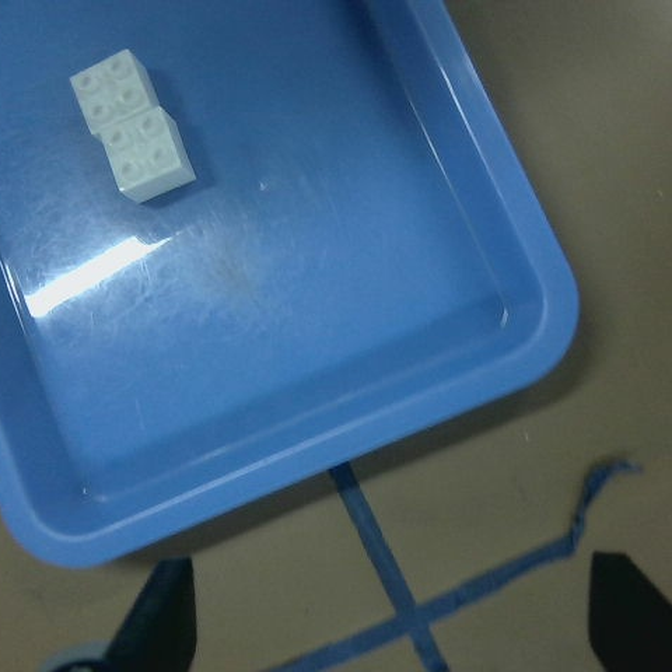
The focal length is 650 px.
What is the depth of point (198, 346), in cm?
31.0
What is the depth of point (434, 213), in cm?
30.1
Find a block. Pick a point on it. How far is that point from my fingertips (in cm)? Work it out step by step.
Where the fingertips would meet: at (389, 574), depth ≈ 16.0 cm
Block: at (143, 146), depth ≈ 30.3 cm
Ahead = object depth - fingertip depth = 30.3 - 16.0 = 14.3 cm
Right of the fingertips ≈ -10.5 cm
Down from the fingertips ≈ -14.7 cm
Straight-line distance = sqrt(ahead^2 + right^2 + down^2) = sqrt(14.3^2 + (-10.5)^2 + (-14.7)^2) = 23.0 cm
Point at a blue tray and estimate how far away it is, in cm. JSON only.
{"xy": [354, 280], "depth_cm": 30.3}
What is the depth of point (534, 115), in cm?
30.1
